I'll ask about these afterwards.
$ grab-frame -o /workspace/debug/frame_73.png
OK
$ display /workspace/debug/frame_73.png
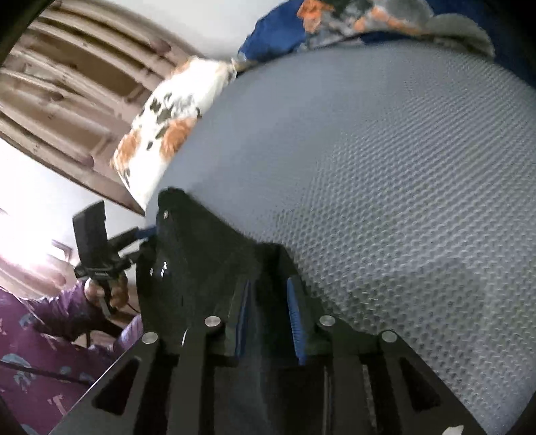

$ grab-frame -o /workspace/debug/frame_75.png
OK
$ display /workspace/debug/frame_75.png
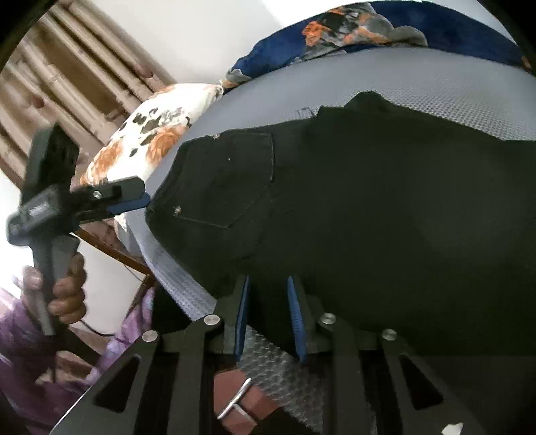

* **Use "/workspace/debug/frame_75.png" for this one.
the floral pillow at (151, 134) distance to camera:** 585 millimetres
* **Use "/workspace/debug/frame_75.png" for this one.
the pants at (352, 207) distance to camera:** 129 millimetres
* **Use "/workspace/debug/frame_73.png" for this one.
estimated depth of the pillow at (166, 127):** 609 millimetres
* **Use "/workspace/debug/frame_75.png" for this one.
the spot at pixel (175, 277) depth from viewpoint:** 201 millimetres
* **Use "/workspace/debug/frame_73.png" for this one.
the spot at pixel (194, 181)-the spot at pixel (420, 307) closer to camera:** the spot at pixel (420, 307)
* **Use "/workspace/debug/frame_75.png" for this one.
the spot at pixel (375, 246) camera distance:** 109 millimetres
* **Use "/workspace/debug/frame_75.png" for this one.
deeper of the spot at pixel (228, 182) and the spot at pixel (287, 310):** the spot at pixel (228, 182)
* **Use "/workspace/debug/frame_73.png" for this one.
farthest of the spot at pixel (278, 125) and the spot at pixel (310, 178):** the spot at pixel (278, 125)
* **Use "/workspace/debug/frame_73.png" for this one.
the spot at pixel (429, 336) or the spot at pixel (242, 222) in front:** the spot at pixel (429, 336)
